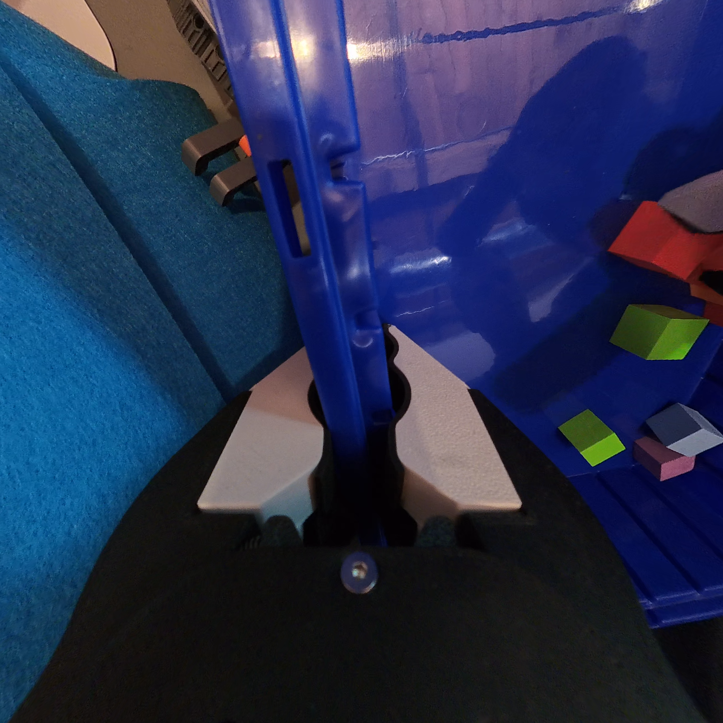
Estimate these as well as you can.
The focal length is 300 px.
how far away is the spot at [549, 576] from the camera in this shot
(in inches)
2.0 in.

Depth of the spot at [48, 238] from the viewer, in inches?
3.5 in or so.

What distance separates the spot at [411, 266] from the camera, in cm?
15.7 cm from the camera.

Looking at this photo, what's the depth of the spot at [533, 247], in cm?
Depth: 15.9 cm.

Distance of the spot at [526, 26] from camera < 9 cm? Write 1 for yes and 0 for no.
0

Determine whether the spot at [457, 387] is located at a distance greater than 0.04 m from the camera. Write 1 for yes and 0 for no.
1

